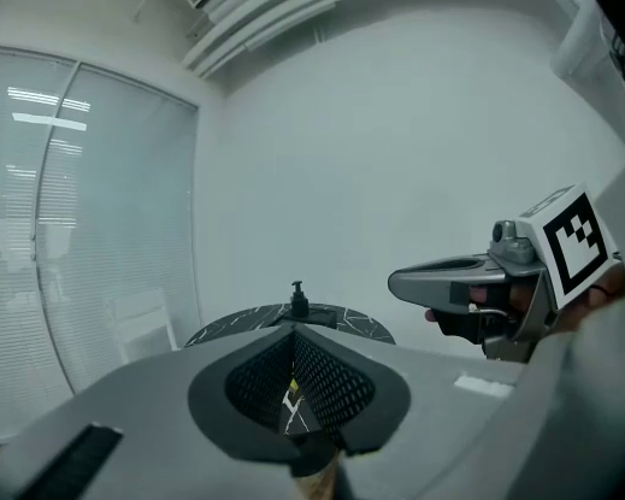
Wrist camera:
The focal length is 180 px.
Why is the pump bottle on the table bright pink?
It's actually black.
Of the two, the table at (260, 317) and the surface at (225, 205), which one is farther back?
The surface at (225, 205).
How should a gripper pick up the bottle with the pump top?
Grip it gently around its body and keep it upright, without pressing down on the pump.
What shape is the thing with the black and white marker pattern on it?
Like a cube
